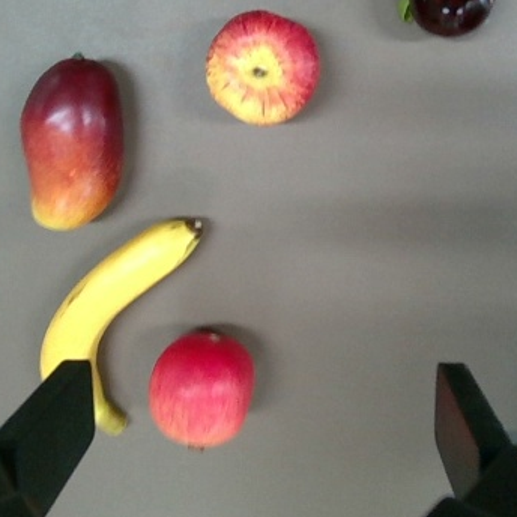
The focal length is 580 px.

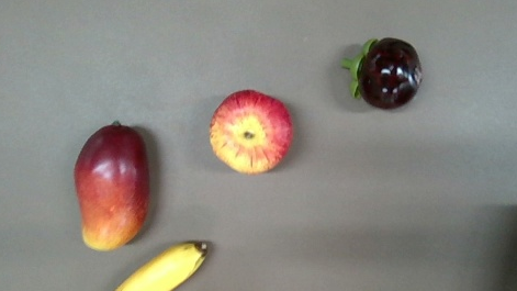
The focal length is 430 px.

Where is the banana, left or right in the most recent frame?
left

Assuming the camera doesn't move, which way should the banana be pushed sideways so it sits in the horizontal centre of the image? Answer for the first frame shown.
right

